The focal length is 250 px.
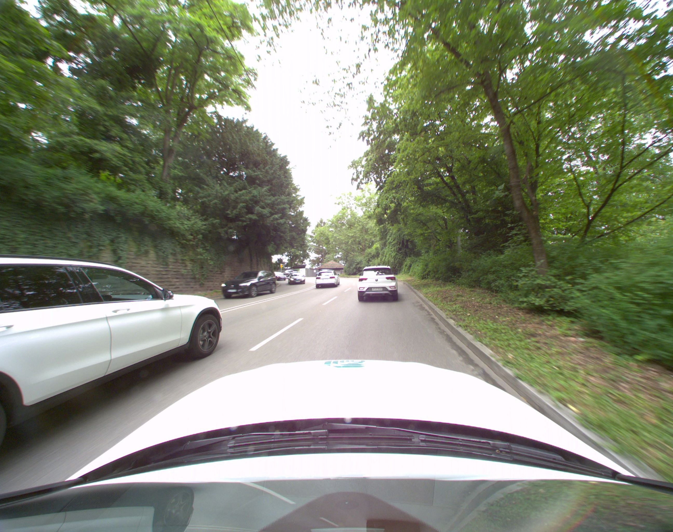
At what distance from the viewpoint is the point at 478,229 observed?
12133 millimetres

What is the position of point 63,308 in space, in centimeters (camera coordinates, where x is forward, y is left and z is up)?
(239, 263, -41)

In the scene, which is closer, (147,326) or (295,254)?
(147,326)

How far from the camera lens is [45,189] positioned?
28.4 feet

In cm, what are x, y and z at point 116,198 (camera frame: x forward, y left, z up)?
(1088, 968, 281)

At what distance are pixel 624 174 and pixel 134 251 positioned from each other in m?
18.5

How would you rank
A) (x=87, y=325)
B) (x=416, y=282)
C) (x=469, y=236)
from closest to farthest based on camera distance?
(x=87, y=325) < (x=469, y=236) < (x=416, y=282)

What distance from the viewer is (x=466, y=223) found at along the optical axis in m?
15.2

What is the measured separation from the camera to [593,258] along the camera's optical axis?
508 centimetres

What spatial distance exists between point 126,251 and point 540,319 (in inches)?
601

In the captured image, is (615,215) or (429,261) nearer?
(615,215)

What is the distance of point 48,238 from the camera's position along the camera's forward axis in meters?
8.75

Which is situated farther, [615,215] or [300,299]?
[300,299]

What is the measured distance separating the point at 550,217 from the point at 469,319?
8517mm

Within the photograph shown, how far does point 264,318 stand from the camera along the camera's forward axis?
774 centimetres

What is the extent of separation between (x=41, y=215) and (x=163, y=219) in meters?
4.22

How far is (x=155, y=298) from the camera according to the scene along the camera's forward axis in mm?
3579

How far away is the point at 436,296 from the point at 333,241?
32624 millimetres

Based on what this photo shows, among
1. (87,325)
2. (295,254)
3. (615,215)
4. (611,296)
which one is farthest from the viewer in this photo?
(295,254)

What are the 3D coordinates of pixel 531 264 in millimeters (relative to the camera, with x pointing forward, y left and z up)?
(5770, -4363, -6)

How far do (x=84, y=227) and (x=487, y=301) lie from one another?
15.1 m

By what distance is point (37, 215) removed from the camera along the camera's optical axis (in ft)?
28.1

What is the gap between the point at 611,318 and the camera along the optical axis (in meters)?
3.65
